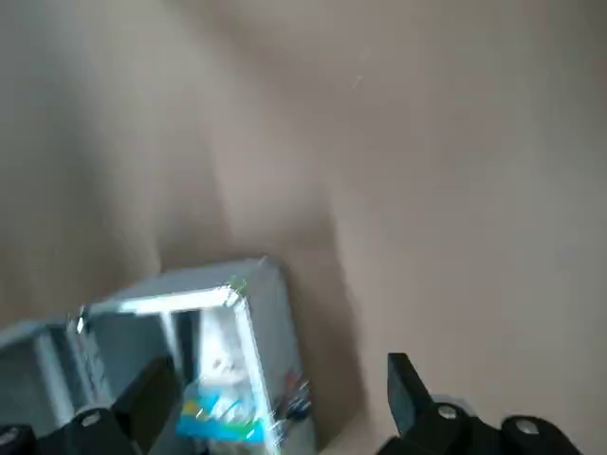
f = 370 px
1. what's the side-to-side gap from the fingers to the kit seen at (266, 312)
[A] 2.6 cm to the right
[B] 2.6 cm to the left
[B]
2. How far ahead along the tool axis is the kit seen at (266, 312) from the TCP?
[A] 7.9 cm
[B] 83.7 cm
[C] 38.2 cm
[D] 17.4 cm
[D]
